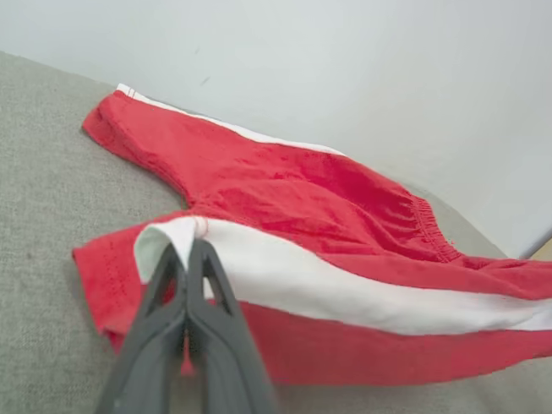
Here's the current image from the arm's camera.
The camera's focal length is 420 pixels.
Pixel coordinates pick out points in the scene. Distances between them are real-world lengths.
For the log: distance between the spot at (35, 226) and the spot at (324, 203)? 213 millimetres
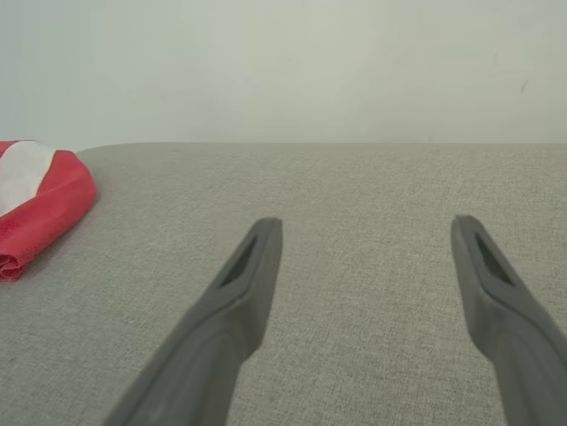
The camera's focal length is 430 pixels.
For the log: distance between the spot at (76, 321) and the spot at (293, 338)? 139 millimetres
